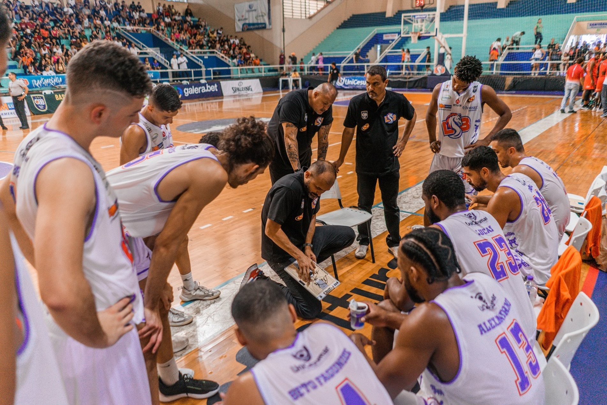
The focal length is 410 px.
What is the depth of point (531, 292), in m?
2.94
